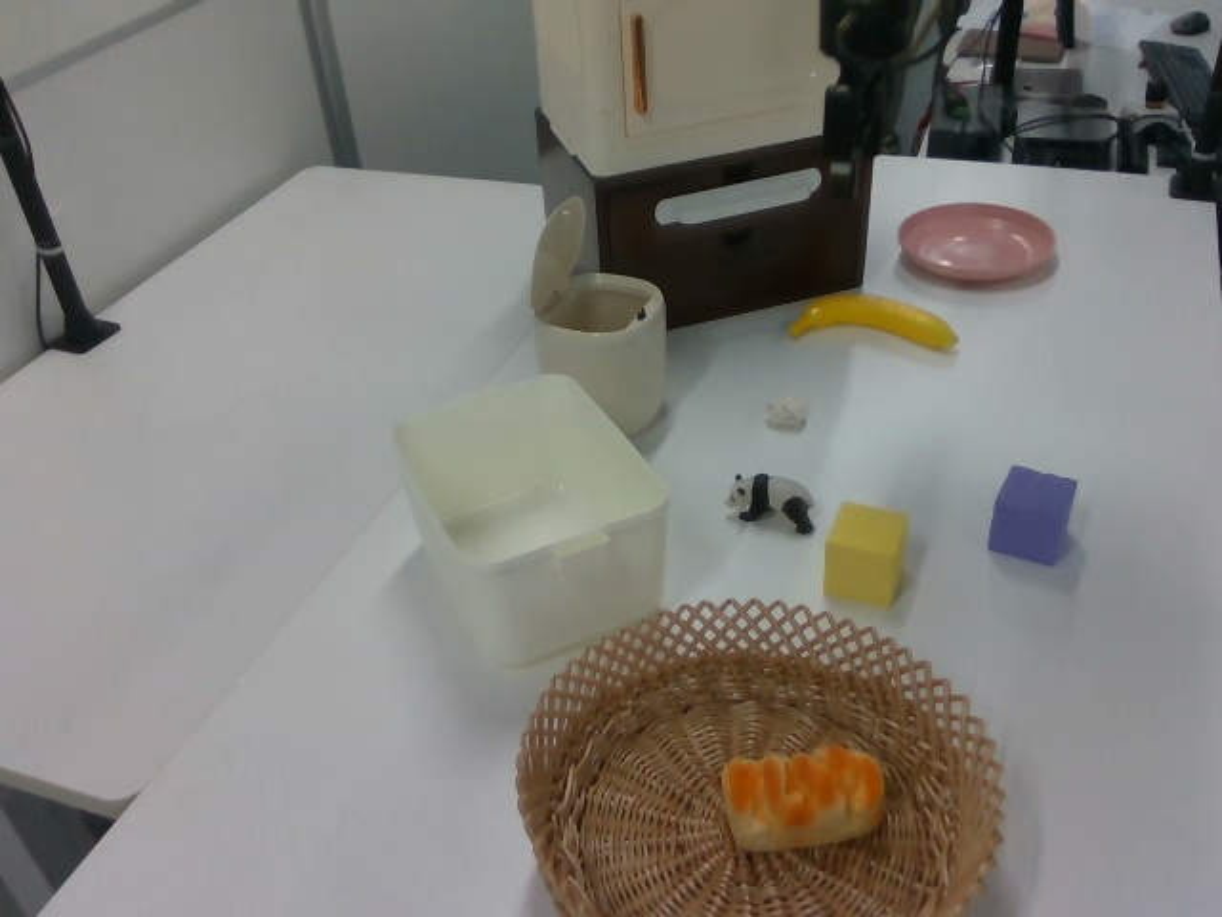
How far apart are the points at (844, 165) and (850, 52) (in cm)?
9.3
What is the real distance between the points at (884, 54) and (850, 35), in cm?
3.4
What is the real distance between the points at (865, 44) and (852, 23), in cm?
2.1
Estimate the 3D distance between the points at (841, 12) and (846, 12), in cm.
0.5
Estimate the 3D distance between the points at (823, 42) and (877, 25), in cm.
4.9
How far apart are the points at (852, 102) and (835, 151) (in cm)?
4.4
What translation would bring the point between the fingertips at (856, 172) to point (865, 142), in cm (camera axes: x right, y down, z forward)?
1.4, -3.4, 2.4
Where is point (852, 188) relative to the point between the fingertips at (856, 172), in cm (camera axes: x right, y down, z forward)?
-1.2, 2.4, -4.3
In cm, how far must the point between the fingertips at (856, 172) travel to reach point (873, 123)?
5.3
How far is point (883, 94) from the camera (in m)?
1.035
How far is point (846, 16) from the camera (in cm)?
94.9
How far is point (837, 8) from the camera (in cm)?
94.8
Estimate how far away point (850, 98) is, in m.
0.954
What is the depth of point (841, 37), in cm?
96.0
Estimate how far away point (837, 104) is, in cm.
96.1
